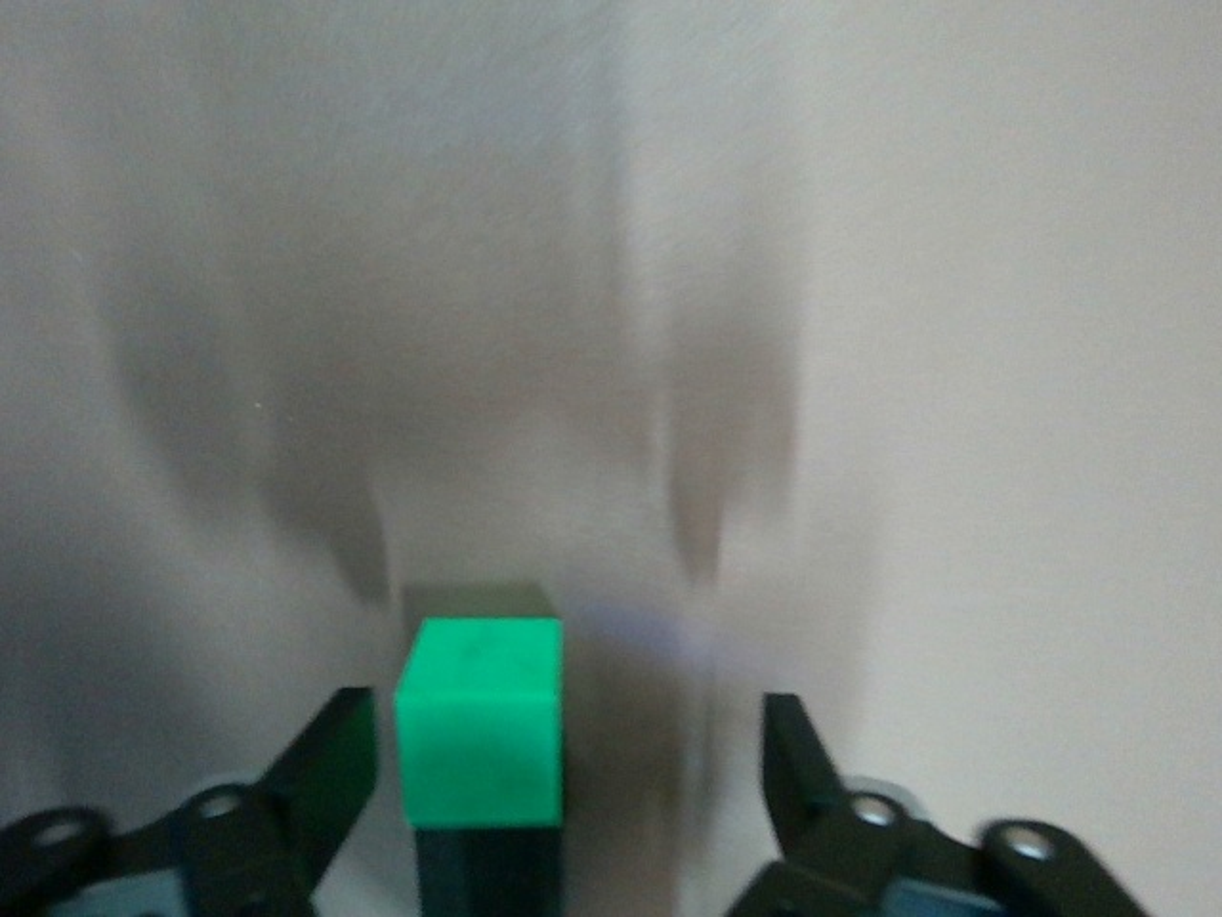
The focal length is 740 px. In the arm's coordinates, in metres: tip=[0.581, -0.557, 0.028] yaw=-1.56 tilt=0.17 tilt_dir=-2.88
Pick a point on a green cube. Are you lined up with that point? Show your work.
Green cube: pixel (482, 723)
Spot straight below the gripper: (570, 746)
Gap right in the image: about -0.017 m
Gap up in the image: about 0.016 m
Image right, in the arm's axes = (cos(yaw), sin(yaw)) = (cos(-1.56), sin(-1.56)) = (0.011, -1.000)
Image up, in the arm's axes = (-sin(yaw), cos(yaw)) = (1.000, 0.011)
Move = gap right * image right + gap up * image up = -0.017 * (0.011, -1.000) + 0.016 * (1.000, 0.011) = (0.016, 0.017) m
Goal = tip + move = (0.581, -0.557) + (0.016, 0.017) = (0.597, -0.540) m
Length of the move = sqrt(0.016^2 + 0.017^2) = 0.023 m
Lined up (within 0.02 m)? 0.023 >= 0.02, so no
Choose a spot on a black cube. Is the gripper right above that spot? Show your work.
Black cube: pixel (487, 870)
Spot straight below the gripper: (570, 746)
Gap right in the image: about -0.025 m
Gap up in the image: about -0.054 m
Image right, in the arm's axes = (cos(yaw), sin(yaw)) = (cos(-1.56), sin(-1.56)) = (0.011, -1.000)
Image up, in the arm's axes = (-sin(yaw), cos(yaw)) = (1.000, 0.011)
Move = gap right * image right + gap up * image up = -0.025 * (0.011, -1.000) + (-0.054) * (1.000, 0.011) = (-0.054, 0.024) m
Goal = tip + move = (0.581, -0.557) + (-0.054, 0.024) = (0.527, -0.533) m
Length of the move = sqrt((-0.054)^2 + 0.024^2) = 0.059 m
Lined up (within 0.02 m)? 0.059 >= 0.02, so no
